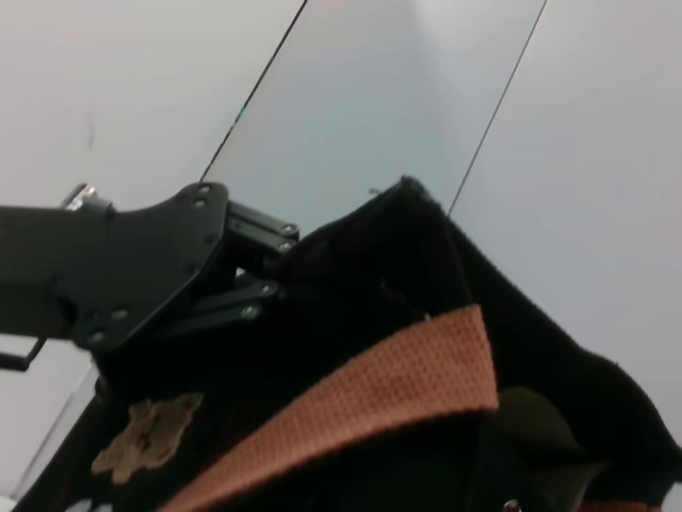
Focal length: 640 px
### How far into the scene is pixel (610, 214), counting from the camera? Write numbers in words.
sixty centimetres

### How far into the scene is pixel (531, 134), counting from the camera? Write numbers in words.
sixty-nine centimetres

### How far from pixel (610, 214) is pixel (119, 297)? Write numbers in words.
fifty-one centimetres

### what's the gap in depth from pixel (119, 297) to pixel (136, 31)
Write numbers in words.
sixty-one centimetres

### Give me the direct distance from pixel (320, 240) to pixel (595, 243). Write numbers in words.
forty-seven centimetres

